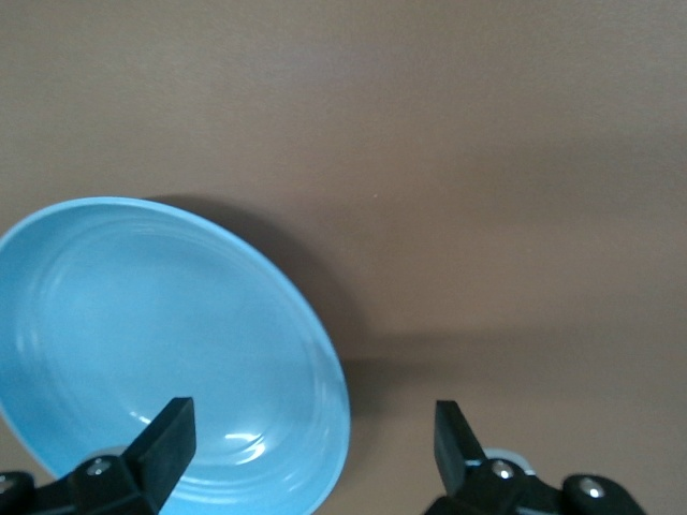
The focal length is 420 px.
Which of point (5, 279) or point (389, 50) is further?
point (5, 279)

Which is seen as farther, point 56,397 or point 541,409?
point 56,397

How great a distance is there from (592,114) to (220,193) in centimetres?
15.3

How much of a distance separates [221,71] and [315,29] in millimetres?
42

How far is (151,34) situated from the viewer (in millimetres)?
171

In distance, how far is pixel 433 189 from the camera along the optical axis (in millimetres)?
170

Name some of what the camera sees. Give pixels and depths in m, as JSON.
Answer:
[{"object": "blue plate", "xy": [161, 349], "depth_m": 0.220}]

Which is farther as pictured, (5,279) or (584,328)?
(5,279)

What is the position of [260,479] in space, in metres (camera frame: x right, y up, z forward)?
(-0.049, -0.125, 0.234)

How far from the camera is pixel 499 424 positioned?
0.661 ft

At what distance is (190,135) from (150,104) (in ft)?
0.07

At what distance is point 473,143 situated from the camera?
162 mm

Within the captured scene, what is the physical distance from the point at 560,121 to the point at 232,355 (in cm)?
18.0

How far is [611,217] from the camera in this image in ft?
0.53

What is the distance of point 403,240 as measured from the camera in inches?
7.08

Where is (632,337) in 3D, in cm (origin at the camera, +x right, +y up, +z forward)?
(12.2, -3.3, 17.5)

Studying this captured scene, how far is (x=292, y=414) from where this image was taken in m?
0.21

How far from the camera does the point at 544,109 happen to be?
15.3cm
